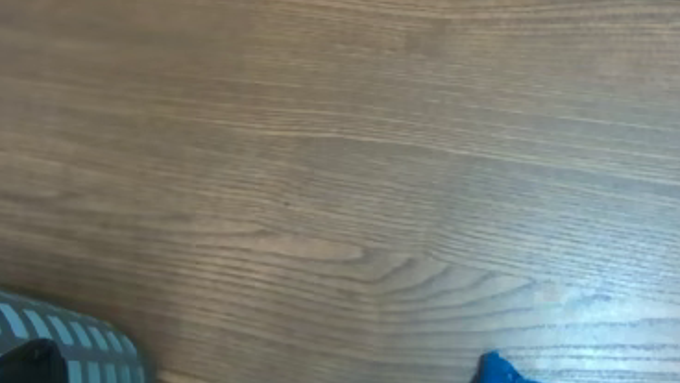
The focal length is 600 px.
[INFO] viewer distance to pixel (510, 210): 46.7 cm
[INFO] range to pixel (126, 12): 58.4 cm
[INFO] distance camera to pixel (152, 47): 56.8 cm
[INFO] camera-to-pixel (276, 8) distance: 55.5 cm
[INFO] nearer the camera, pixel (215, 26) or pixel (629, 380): Pixel (629, 380)
